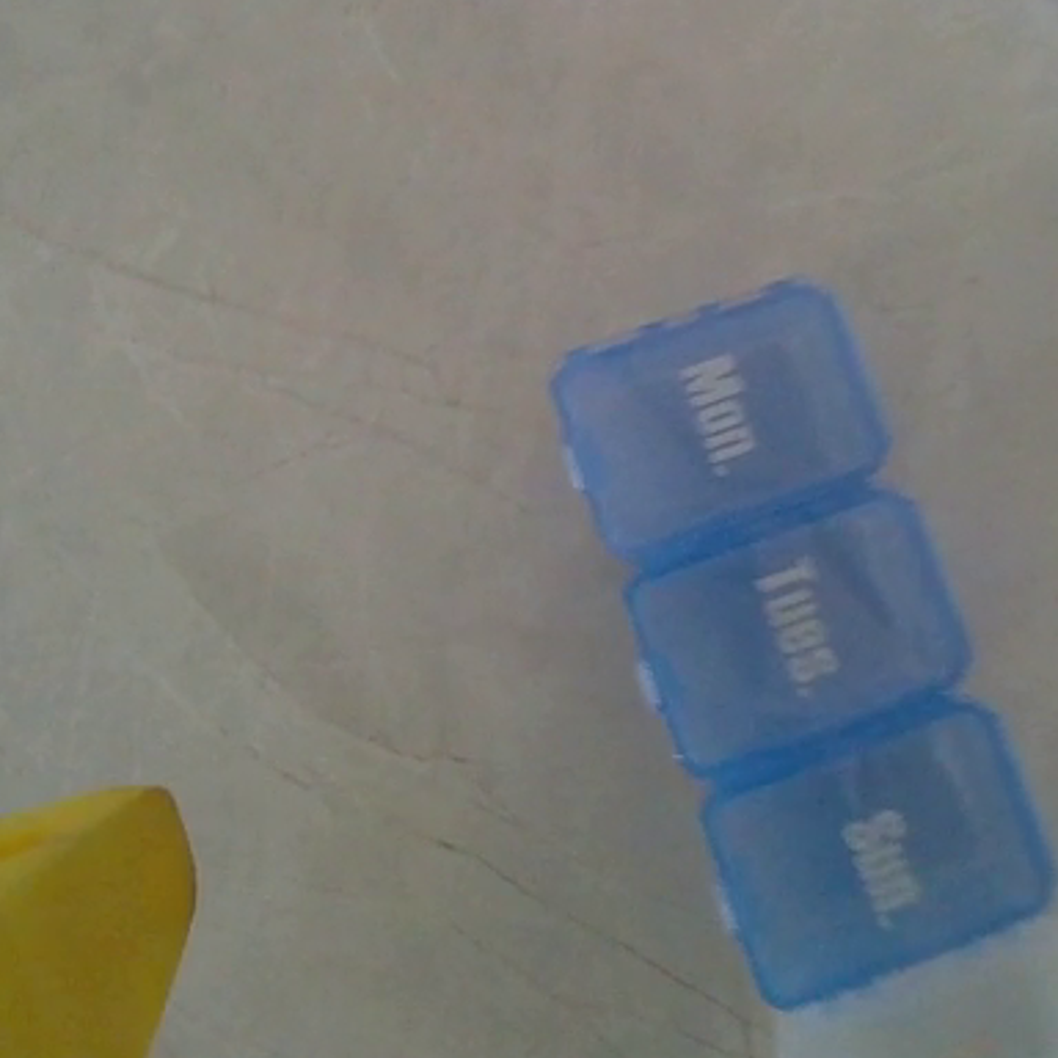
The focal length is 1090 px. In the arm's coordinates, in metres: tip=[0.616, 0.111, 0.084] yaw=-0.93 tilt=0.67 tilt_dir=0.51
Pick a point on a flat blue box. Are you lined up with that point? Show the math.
Flat blue box: at (792, 654)
Going straight down, the gripper lands at: (653, 771)
Offset right in the picture ≈ 0.016 m
Offset up in the picture ≈ 0.016 m
Picture right, in the arm's axes = (cos(yaw), sin(yaw)) = (cos(-0.93), sin(-0.93)) = (0.598, -0.802)
Picture up, in the arm's axes = (-sin(yaw), cos(yaw)) = (0.802, 0.598)
Move = offset right × picture right + offset up × picture up = 0.016 × (0.598, -0.802) + 0.016 × (0.802, 0.598) = (0.022, -0.003) m
Goal = tip + move = (0.616, 0.111) + (0.022, -0.003) = (0.638, 0.108) m
Length of the move = √(0.022² + (-0.003)²) = 0.022 m
Lined up (within 0.02 m)? 0.022 ≥ 0.02, so no
